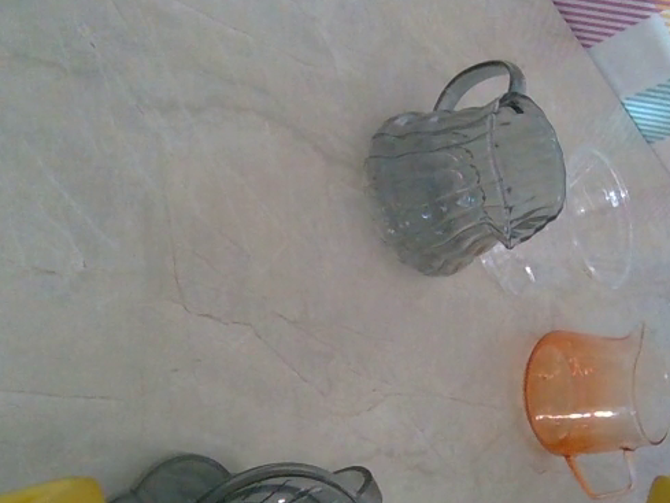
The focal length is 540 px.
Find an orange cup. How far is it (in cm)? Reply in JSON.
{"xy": [587, 381], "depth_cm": 40.3}
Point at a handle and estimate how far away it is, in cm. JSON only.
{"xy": [480, 73], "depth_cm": 35.0}
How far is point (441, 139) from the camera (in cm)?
30.5
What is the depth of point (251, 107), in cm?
29.3
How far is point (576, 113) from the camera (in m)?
0.567
